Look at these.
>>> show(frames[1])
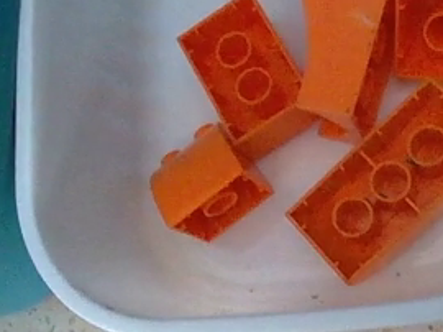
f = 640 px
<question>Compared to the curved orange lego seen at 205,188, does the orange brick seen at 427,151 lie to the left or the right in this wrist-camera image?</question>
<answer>right</answer>
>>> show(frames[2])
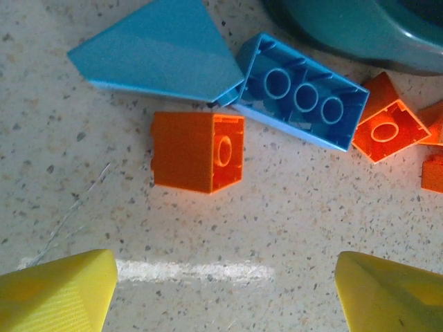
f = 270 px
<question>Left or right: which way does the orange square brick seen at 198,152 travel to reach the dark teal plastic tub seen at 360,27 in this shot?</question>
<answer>right</answer>
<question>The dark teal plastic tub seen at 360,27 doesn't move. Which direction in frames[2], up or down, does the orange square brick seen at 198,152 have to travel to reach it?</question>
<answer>up</answer>
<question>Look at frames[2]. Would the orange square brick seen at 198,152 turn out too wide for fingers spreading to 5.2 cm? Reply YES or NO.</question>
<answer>NO</answer>
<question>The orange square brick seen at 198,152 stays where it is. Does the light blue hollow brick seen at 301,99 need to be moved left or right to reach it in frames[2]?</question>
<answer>left</answer>
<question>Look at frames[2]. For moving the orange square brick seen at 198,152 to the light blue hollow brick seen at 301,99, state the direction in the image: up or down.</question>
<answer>up</answer>
